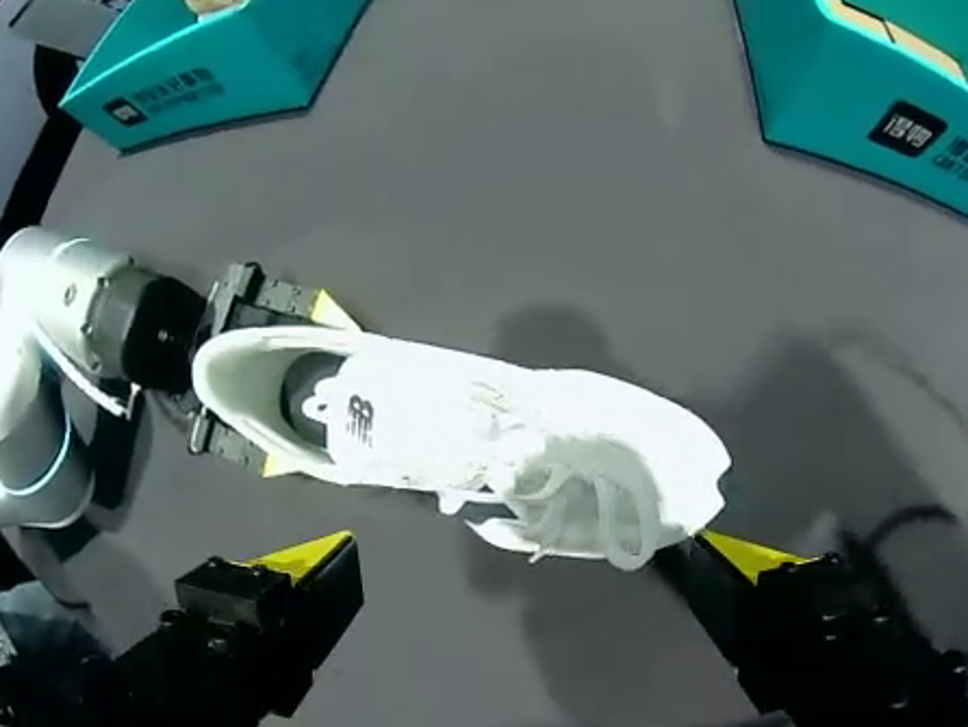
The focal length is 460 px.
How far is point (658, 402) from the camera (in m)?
0.229
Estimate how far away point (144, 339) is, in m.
0.193
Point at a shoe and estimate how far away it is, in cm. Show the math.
Pixel: (604, 472)
Endpoints: (444, 510), (471, 353)
Apparent size = √((471 − 444)² + (510 − 353)²) = 159 px
Actual size ≈ 7.7 cm
Distance = focal length × actual size / apparent size = 460 × 7.7 / 159 = 22.3 cm
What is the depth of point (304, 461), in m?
0.209
